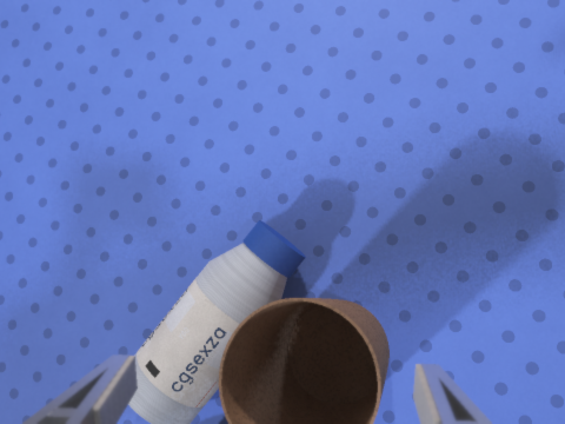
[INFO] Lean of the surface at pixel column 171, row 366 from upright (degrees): 84°
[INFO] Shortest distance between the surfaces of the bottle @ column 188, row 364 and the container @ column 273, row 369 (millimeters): 6 mm
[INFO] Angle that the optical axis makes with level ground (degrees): 73°
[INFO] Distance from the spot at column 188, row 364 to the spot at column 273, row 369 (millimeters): 39 mm
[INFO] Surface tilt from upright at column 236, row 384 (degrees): 1°
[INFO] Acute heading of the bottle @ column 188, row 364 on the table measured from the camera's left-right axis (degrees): 50°
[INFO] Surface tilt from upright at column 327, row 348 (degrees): 90°
